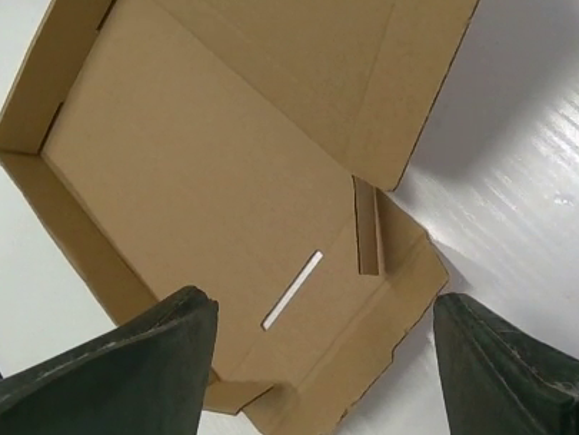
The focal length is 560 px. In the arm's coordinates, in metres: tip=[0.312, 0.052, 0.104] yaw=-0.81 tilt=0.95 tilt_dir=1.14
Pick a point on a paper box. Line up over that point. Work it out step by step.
Paper box: at (173, 49)
Where the gripper would land: (427, 274)
Offset right in the image: about -0.143 m
Offset up in the image: about 0.114 m
Image right, in the arm's axes = (cos(yaw), sin(yaw)) = (cos(-0.81), sin(-0.81)) = (0.689, -0.724)
Image up, in the arm's axes = (-sin(yaw), cos(yaw)) = (0.724, 0.689)
Move = offset right * image right + offset up * image up = -0.143 * (0.689, -0.724) + 0.114 * (0.724, 0.689) = (-0.016, 0.182) m
New position = tip + move = (0.312, 0.052) + (-0.016, 0.182) = (0.296, 0.234) m
Distance to move = sqrt((-0.016)^2 + 0.182^2) = 0.183 m
Already lined up (within 0.02 m)? 0.183 >= 0.02, so no
